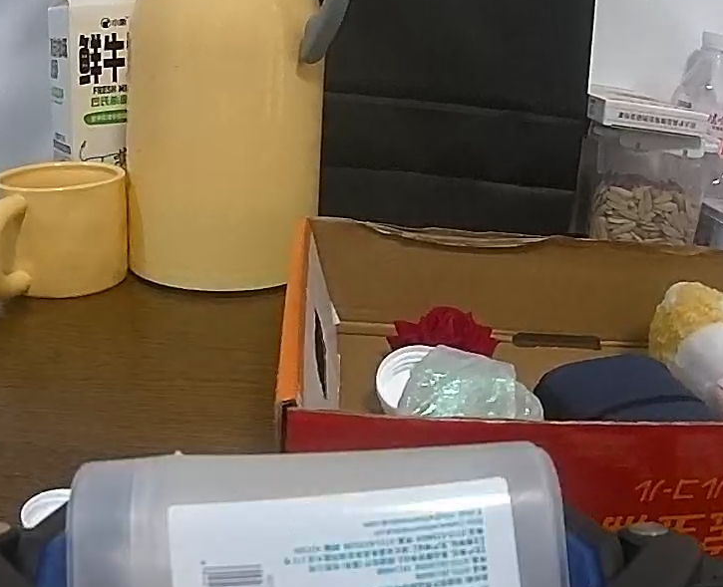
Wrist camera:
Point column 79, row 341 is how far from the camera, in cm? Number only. 41.4
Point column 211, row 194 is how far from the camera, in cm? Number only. 47.7
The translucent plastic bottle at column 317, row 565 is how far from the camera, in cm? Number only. 9.9
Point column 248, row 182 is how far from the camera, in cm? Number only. 48.1
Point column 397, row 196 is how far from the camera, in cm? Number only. 62.5
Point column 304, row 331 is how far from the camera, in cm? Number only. 28.9
